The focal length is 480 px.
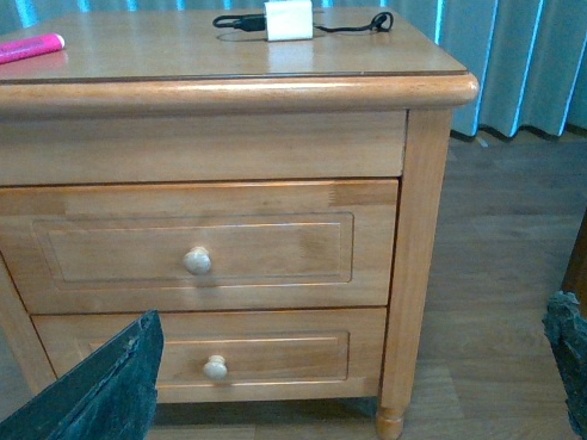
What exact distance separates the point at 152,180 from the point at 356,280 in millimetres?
215

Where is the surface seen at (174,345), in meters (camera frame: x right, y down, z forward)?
(-0.128, 0.136, 0.520)

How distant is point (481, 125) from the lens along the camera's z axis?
152.0cm

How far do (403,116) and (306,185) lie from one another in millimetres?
101

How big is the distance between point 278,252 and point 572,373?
0.37 meters

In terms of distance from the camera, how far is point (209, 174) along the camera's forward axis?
41.1cm

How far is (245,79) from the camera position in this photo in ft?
1.19

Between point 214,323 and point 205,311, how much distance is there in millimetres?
18

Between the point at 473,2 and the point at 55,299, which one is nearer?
the point at 55,299

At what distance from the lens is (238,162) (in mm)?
404

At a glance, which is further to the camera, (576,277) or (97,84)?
(576,277)

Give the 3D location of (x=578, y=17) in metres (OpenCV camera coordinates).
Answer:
(0.783, -0.559, 1.263)

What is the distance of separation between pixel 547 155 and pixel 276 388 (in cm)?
116.9

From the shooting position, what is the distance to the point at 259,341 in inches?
20.37

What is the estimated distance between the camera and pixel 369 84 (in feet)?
1.18

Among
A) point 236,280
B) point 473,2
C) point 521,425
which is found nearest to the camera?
point 236,280

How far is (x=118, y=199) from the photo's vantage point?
16.66 inches

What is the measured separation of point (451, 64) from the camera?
0.39 metres

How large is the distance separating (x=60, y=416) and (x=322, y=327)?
1.480ft

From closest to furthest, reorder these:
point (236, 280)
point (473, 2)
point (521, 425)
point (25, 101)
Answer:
1. point (25, 101)
2. point (236, 280)
3. point (521, 425)
4. point (473, 2)

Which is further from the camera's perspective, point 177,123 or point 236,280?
point 236,280

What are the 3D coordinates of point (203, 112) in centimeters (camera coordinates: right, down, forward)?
(-7.0, -8.4, 37.5)

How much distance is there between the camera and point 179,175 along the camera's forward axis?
412mm
